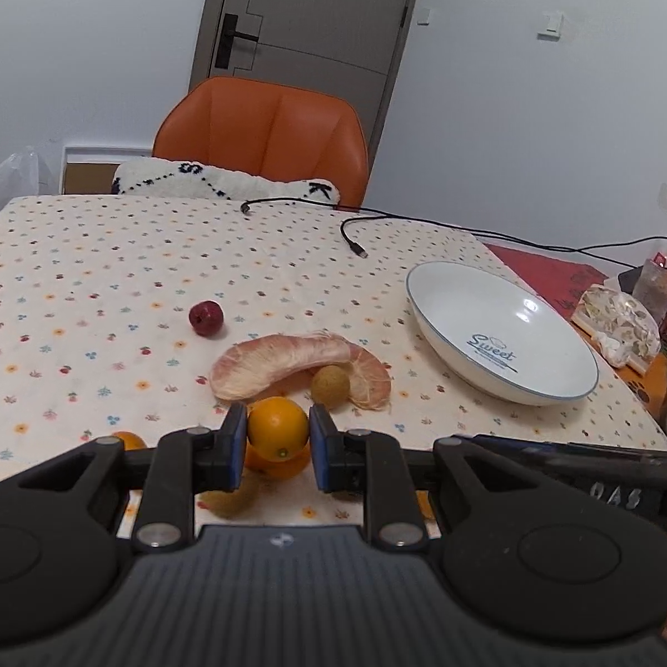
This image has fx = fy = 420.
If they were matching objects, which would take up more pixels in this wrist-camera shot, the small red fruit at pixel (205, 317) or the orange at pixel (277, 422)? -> the orange
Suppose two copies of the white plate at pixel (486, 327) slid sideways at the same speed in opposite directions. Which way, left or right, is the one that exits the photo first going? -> right
